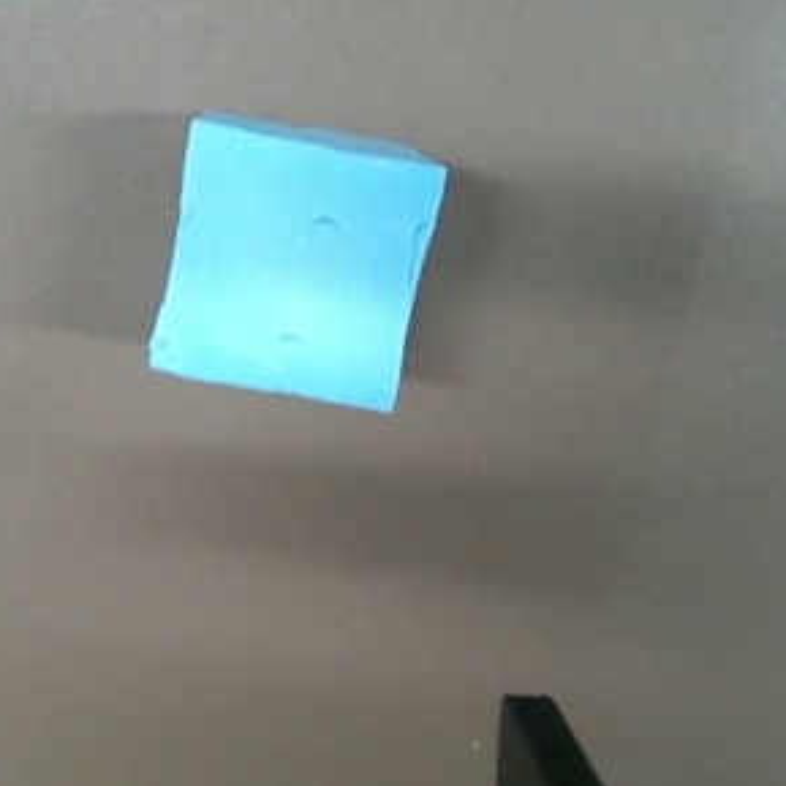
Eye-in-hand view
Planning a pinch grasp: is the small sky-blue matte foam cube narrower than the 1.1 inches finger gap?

Nope.

